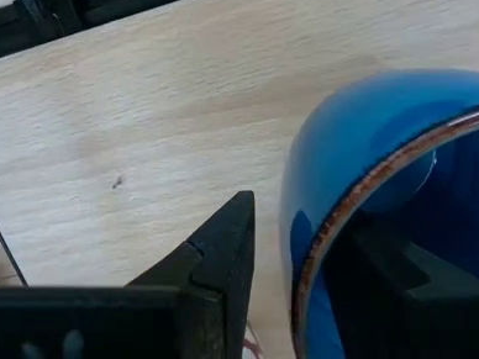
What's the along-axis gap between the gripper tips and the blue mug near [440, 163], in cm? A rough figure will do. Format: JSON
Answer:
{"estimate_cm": 5}
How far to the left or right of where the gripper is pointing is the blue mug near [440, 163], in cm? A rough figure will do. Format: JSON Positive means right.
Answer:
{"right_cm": 7}
